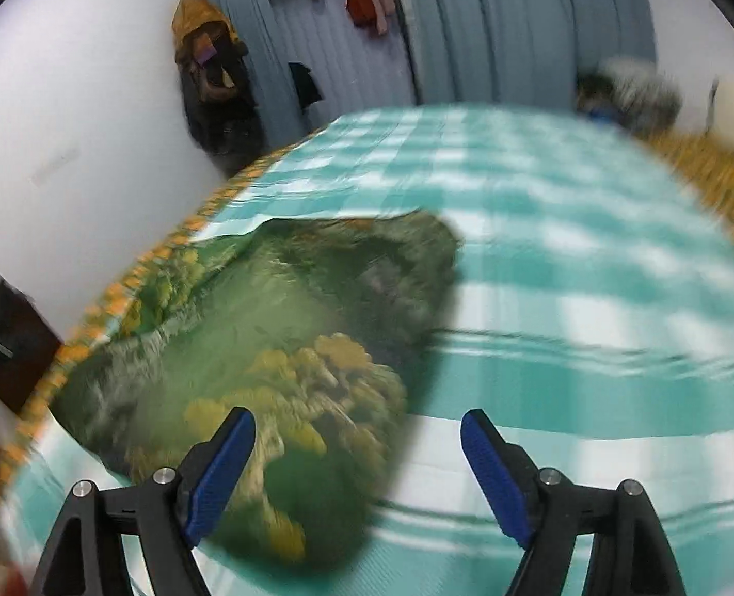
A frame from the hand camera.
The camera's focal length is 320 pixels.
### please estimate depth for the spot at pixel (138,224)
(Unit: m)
1.633 m.

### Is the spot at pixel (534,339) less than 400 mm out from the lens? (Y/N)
Y

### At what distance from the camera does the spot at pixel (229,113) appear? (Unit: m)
1.808 m, roughly.

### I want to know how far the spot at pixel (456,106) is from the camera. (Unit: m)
1.213 m.

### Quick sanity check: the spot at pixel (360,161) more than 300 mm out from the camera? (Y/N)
Y

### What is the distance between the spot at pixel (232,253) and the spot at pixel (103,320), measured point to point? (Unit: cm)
roughly 40.0 cm

